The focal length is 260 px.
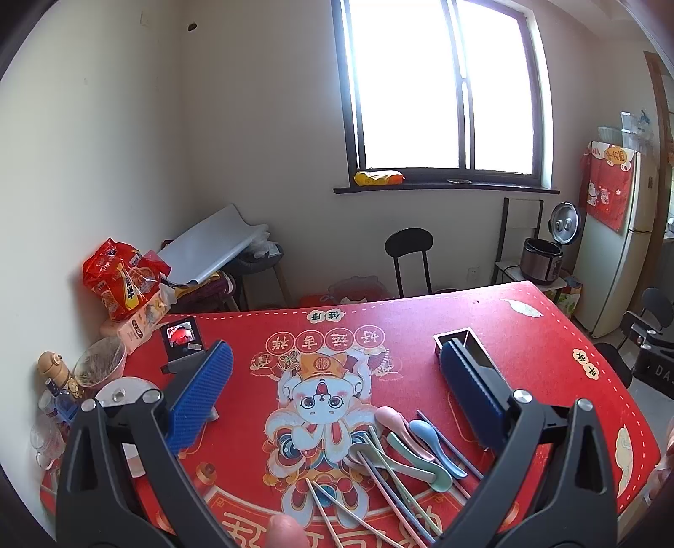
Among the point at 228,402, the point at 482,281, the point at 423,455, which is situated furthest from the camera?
the point at 482,281

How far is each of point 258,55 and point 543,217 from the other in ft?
6.674

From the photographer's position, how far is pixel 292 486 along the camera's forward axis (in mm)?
301

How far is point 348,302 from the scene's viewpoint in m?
1.413

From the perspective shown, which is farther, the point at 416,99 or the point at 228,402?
the point at 416,99

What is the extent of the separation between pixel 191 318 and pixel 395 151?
1309 mm

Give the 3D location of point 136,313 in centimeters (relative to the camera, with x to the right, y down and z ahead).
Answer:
(-61.1, 12.9, 61.0)

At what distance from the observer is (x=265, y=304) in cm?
151.0

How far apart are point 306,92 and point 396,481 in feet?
4.774

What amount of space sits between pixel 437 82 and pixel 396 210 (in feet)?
2.745

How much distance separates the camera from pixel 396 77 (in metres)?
1.114

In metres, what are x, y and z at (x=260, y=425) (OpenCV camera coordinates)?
(-0.143, 0.289, 0.410)

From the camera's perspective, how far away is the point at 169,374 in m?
0.516

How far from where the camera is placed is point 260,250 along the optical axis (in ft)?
3.808

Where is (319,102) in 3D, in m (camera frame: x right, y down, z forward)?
(-0.088, -0.838, 1.098)

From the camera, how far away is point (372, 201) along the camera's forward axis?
4.322ft

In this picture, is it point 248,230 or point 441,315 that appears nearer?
point 441,315

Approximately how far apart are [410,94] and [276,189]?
36.40 inches

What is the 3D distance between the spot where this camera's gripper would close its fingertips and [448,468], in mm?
365

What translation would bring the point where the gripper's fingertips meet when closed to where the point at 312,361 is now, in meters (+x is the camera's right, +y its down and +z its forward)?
(-0.054, 0.167, 0.427)

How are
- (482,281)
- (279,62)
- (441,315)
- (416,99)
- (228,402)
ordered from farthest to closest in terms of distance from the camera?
(482,281) > (416,99) > (279,62) > (441,315) > (228,402)

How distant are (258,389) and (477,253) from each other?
149.8 centimetres

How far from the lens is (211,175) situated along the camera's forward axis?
1209mm

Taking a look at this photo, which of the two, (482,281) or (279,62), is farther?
(482,281)

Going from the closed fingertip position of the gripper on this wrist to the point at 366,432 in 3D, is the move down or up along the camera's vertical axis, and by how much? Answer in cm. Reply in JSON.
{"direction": "down", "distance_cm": 24.7}

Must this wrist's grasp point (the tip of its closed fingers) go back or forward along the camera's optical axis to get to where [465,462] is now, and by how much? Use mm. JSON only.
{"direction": "forward", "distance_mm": 166}

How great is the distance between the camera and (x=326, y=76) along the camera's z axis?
103.7 cm
